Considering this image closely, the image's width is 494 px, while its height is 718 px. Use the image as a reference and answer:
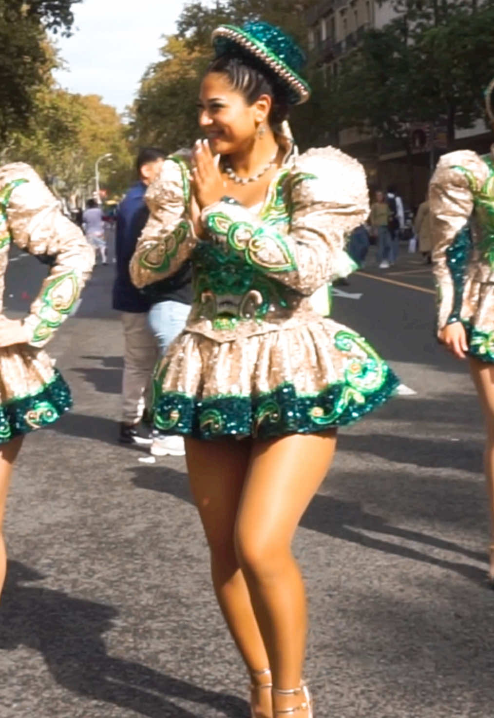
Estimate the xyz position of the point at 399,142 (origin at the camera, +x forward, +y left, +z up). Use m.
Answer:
(55.78, -5.82, 8.25)

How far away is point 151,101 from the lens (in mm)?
71062

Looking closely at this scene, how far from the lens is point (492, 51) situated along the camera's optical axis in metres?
32.4

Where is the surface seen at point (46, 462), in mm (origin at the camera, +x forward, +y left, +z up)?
(8609, 1183, -611)

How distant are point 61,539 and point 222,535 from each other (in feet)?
9.16

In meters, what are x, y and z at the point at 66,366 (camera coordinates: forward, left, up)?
(13.65, 1.69, -0.07)

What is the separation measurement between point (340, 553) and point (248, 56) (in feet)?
9.35

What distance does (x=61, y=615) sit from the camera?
208 inches

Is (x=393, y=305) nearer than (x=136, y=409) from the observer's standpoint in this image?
No

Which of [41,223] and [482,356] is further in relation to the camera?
[482,356]

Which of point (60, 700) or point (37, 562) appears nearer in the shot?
point (60, 700)

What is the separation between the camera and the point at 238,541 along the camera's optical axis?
11.8 ft

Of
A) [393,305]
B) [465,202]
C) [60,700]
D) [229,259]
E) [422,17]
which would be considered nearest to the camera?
[229,259]

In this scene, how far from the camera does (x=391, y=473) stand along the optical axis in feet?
26.0

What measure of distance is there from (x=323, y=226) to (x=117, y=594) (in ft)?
7.65

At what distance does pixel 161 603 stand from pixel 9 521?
179cm

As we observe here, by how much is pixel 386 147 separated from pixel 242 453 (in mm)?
69465

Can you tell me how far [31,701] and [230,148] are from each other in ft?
5.80

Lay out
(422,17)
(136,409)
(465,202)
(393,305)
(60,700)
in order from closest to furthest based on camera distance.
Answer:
1. (60,700)
2. (465,202)
3. (136,409)
4. (393,305)
5. (422,17)

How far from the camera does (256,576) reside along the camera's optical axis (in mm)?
3598

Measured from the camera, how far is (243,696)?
4.32 m

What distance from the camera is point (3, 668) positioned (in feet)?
15.3

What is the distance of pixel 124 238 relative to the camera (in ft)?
28.7
